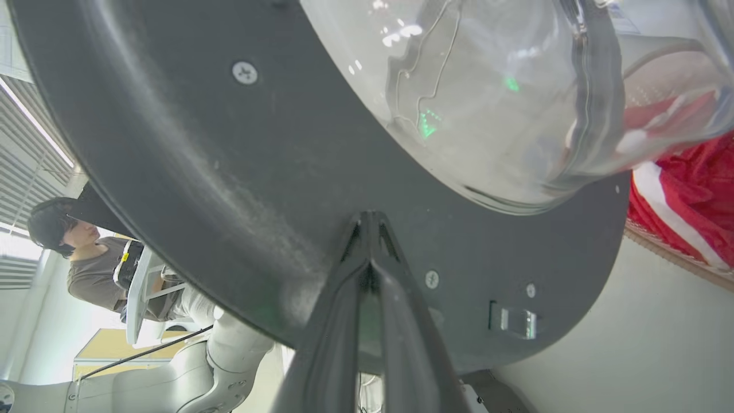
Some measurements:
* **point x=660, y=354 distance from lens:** 0.404 m
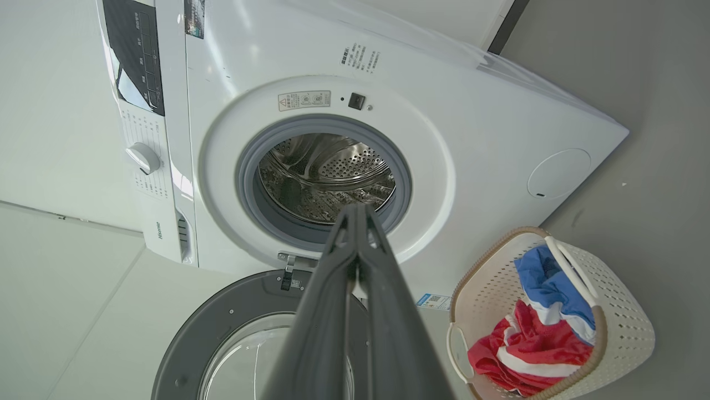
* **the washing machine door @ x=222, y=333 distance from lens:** 0.559 m
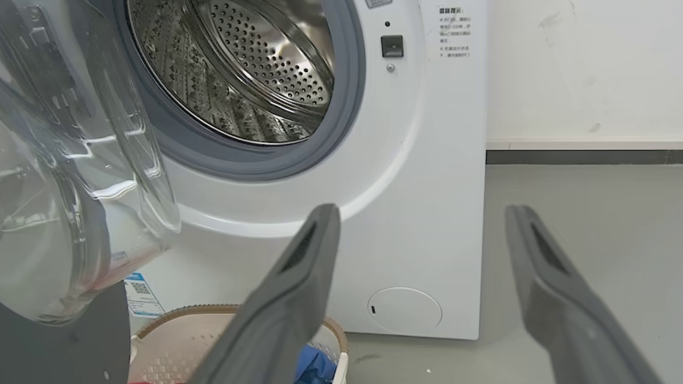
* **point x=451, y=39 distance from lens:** 0.398 m
